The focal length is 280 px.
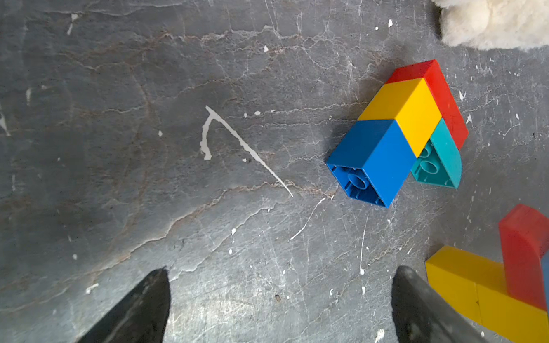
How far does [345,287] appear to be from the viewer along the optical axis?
197 millimetres

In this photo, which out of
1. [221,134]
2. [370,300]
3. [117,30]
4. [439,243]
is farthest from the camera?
[439,243]

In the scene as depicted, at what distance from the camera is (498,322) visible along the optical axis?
204mm

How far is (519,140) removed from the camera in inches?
12.69

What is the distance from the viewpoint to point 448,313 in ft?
0.251

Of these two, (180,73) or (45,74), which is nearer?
(45,74)

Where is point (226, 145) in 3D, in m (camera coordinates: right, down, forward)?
(-0.025, -0.014, 0.146)

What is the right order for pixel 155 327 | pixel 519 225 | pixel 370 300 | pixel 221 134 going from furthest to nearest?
pixel 370 300
pixel 519 225
pixel 221 134
pixel 155 327

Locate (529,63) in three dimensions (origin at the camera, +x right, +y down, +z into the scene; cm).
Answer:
(32.1, -12.7, 32.6)

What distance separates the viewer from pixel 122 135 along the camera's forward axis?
12.2 centimetres

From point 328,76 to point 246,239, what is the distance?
106 millimetres

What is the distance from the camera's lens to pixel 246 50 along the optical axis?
0.145 m

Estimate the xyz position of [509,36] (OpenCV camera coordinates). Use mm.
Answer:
(195, -105, 213)

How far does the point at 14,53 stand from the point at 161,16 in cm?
5.7

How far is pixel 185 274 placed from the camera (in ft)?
0.472

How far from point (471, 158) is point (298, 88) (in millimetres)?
212

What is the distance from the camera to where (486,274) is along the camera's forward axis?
21.1cm

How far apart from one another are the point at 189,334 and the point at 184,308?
0.012 m

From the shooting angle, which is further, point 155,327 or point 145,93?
point 145,93

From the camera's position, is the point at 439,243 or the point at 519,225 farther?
the point at 439,243

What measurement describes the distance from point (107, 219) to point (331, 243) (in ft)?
0.422

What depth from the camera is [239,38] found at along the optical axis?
14.2cm

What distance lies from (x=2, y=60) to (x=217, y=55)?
82mm
